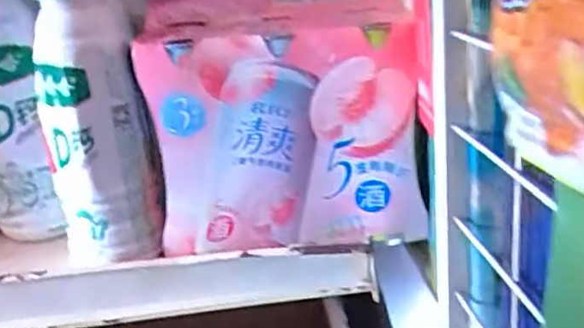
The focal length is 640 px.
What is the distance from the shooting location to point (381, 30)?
35.8 cm

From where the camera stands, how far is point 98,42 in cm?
37.3

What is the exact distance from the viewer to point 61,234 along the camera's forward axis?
47.5cm

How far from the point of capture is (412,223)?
0.41 m

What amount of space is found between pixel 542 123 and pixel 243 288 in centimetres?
27.2

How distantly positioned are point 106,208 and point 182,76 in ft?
0.32

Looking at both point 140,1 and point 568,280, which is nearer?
point 568,280

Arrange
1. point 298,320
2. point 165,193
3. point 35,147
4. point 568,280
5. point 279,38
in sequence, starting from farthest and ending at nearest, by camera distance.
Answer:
point 298,320 > point 35,147 > point 165,193 > point 279,38 > point 568,280

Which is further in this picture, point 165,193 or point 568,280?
point 165,193

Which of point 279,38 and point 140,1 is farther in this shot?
point 140,1

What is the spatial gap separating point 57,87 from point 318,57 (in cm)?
15.0

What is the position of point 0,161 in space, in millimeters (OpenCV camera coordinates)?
(-204, -2, 454)

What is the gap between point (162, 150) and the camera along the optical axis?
1.279ft

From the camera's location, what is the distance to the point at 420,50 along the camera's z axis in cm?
38.2

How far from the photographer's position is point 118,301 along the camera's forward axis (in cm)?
41.5

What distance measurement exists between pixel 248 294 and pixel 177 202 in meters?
0.07

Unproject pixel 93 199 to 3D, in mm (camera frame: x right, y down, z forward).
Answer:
(-120, 21, 391)

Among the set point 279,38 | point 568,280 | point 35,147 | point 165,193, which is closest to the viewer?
point 568,280

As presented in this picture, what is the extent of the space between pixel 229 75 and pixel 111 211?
11.2 centimetres

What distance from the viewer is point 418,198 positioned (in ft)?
1.33

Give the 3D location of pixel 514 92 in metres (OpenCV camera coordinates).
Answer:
(0.065, -0.021, 0.186)

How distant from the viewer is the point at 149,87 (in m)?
0.37
